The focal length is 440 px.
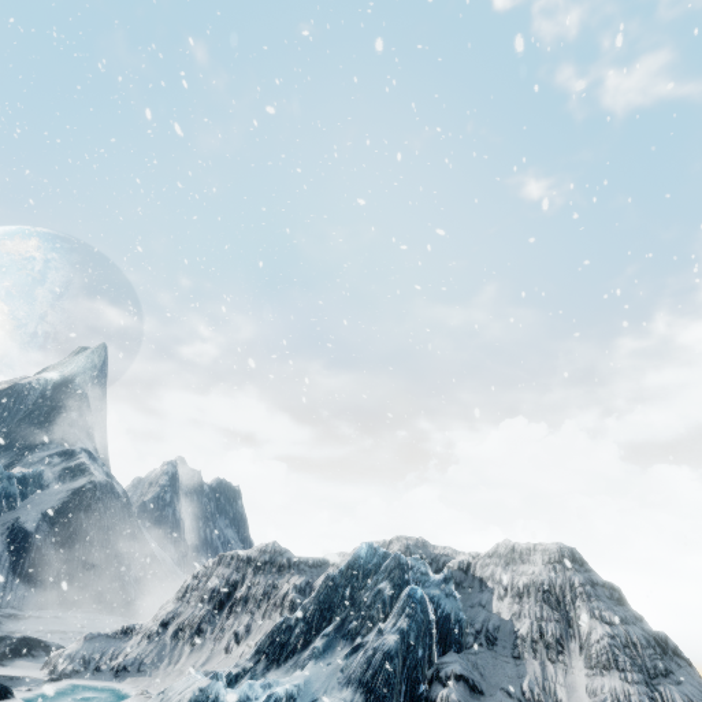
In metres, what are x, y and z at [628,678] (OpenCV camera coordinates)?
(6.86, 8.17, 11.14)

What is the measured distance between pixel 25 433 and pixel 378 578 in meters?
51.9

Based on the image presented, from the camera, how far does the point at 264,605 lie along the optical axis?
700 inches

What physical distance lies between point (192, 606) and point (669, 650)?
16.8 m

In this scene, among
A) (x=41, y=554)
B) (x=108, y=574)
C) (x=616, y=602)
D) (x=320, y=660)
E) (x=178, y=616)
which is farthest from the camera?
(x=108, y=574)

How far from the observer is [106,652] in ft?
52.0

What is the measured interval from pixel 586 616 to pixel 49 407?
201 ft

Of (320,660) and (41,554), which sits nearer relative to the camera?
(320,660)

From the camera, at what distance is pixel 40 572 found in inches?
1209

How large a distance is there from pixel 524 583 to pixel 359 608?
5459mm

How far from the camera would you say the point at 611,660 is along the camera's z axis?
11.6 meters

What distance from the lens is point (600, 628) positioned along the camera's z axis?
12.5 meters

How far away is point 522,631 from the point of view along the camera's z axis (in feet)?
42.6

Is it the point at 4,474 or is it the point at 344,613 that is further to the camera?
the point at 4,474

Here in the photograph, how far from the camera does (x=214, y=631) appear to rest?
55.7 ft

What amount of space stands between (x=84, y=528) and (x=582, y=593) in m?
37.3

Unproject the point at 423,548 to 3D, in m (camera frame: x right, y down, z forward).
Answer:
(3.20, 8.97, 19.83)

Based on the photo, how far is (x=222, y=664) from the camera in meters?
15.4

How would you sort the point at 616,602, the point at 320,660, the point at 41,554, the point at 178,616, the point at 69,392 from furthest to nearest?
the point at 69,392, the point at 41,554, the point at 178,616, the point at 616,602, the point at 320,660

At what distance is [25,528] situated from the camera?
32.7 meters

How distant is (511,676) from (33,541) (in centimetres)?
3579

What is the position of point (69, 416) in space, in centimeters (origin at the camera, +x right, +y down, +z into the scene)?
(-3455, 819, 5147)
